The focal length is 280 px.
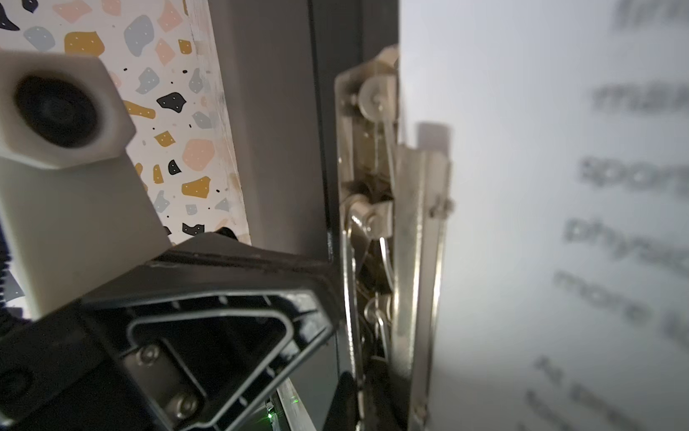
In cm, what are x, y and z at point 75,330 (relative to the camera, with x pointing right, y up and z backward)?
(-8.1, -3.3, -8.9)

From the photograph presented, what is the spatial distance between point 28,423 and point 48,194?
63 millimetres

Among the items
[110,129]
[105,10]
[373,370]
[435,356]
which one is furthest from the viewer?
[105,10]

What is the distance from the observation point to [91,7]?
0.472m

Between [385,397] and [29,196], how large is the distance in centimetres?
12.4

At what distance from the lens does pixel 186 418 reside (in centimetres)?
10.0

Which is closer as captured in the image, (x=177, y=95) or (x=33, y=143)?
(x=33, y=143)

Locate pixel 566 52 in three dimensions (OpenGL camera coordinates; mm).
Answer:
(26, 18, -32)

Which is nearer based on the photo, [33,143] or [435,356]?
[435,356]

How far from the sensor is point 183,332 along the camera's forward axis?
10.1 cm

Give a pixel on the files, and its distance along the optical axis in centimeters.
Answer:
[573, 150], 3.3 centimeters

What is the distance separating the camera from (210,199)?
610mm

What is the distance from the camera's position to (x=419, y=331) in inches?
2.48

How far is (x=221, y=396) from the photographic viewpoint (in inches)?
4.00

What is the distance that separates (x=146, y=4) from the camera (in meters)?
0.498

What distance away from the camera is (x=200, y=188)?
0.597 metres

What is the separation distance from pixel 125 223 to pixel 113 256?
1.3cm

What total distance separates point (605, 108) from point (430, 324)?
4.7cm
